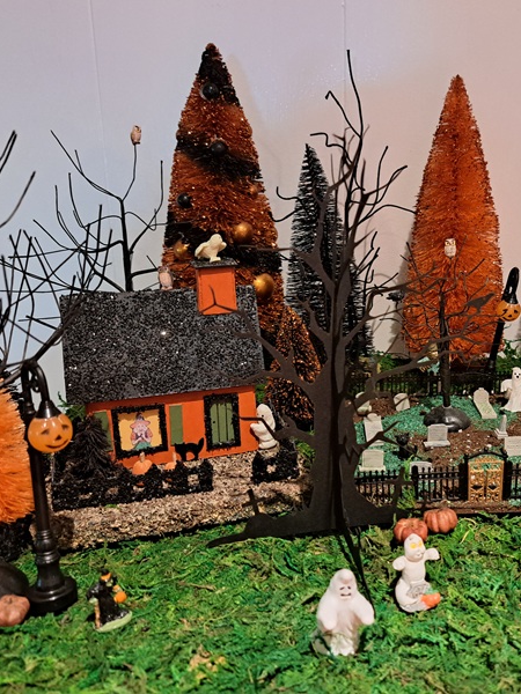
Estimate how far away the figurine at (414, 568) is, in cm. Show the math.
Opposite edges: (413, 533), (415, 613)
Physical size: about 4.9 cm
Size in the image = sqrt((415 - 413)^2 + (613 - 533)^2) = 80 px
Focal length: about 640 px
Depth = focal length * physical size / size in the image = 640 * 4.9 / 80 = 39.2 cm
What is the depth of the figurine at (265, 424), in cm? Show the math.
Opposite edges: (259, 403), (268, 449)
Physical size: about 3.9 cm
Size in the image = sqrt((268 - 259)^2 + (449 - 403)^2) = 47 px
Depth = focal length * physical size / size in the image = 640 * 3.9 / 47 = 53.1 cm
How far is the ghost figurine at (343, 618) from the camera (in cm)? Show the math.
Opposite edges: (343, 568), (343, 656)
Physical size: about 5.0 cm
Size in the image = 656 - 568 = 88 px
Depth = focal length * physical size / size in the image = 640 * 5.0 / 88 = 36.4 cm
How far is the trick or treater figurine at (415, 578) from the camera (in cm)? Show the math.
Opposite edges: (413, 533), (416, 612)
Physical size: about 4.9 cm
Size in the image = sqrt((416 - 413)^2 + (612 - 533)^2) = 79 px
Depth = focal length * physical size / size in the image = 640 * 4.9 / 79 = 39.7 cm
